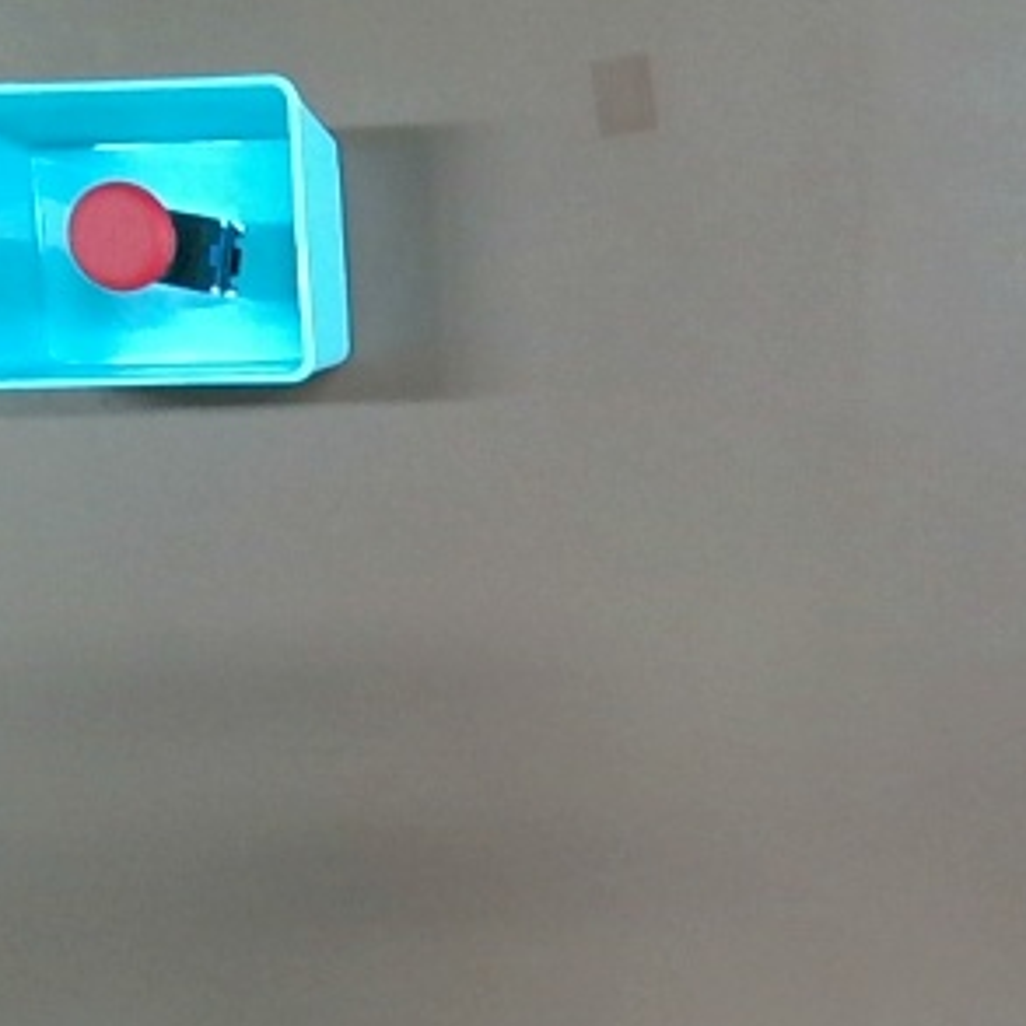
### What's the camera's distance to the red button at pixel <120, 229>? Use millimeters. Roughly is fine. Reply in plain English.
That's 484 millimetres.

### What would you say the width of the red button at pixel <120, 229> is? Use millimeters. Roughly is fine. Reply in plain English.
38 millimetres or so.

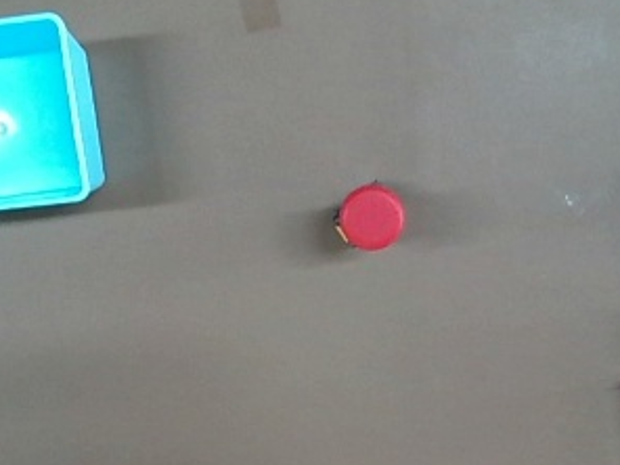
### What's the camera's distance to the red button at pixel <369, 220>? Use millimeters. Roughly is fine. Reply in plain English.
That's 487 millimetres.

